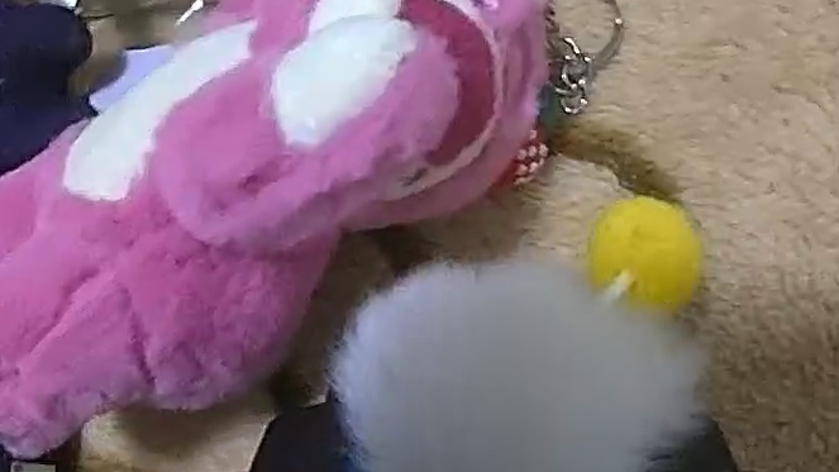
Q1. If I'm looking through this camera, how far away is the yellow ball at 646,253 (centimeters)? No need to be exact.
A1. 10 centimeters from the camera.

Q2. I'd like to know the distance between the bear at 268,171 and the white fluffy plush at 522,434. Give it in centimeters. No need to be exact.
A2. Somewhere around 4 centimeters.

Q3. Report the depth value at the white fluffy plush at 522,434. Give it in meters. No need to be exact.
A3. The depth is 0.09 meters.

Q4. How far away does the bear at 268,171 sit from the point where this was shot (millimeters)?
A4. It's about 90 millimeters away.

